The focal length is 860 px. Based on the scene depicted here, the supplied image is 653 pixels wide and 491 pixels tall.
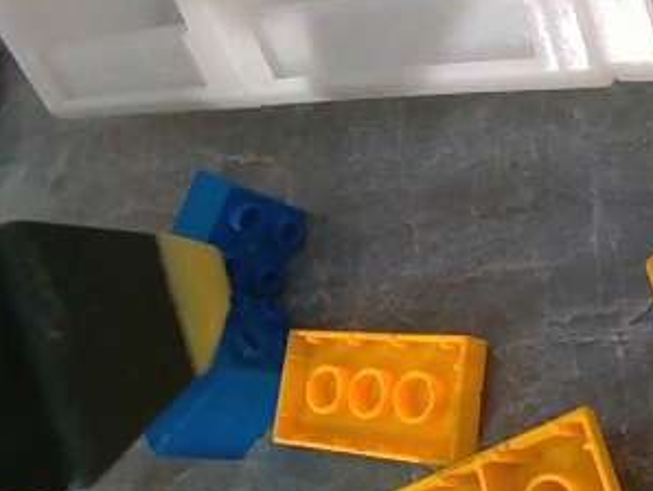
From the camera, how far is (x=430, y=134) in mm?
253

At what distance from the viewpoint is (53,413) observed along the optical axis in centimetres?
19.6

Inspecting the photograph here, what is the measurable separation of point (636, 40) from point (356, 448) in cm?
12.5

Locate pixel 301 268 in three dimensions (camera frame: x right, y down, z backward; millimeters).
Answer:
(-7, 7, -278)

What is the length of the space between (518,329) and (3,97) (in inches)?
13.32

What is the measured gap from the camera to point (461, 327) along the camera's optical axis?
0.229 metres

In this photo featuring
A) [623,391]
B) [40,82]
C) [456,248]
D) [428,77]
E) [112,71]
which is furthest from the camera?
[40,82]

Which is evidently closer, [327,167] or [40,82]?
[327,167]

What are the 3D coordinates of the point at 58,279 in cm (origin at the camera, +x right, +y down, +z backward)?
(-5.6, 0.7, -19.4)

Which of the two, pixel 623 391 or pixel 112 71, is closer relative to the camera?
pixel 623 391

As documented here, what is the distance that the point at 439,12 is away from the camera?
0.661ft

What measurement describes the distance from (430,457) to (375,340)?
0.120 ft

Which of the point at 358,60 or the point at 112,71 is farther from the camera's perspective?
the point at 112,71

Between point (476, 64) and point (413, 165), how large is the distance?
58 mm

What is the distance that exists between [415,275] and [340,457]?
0.183ft

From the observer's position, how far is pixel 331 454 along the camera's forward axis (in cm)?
25.1

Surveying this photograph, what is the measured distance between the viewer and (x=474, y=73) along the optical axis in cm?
20.4

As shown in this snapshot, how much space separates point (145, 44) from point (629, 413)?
0.191 m

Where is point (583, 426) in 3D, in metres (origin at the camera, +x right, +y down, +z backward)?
(0.055, 0.039, -0.177)

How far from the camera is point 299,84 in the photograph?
248 millimetres

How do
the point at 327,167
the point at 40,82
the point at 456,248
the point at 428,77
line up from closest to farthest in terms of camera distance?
1. the point at 428,77
2. the point at 456,248
3. the point at 327,167
4. the point at 40,82

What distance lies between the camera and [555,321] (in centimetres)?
20.9

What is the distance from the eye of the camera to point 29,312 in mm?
192
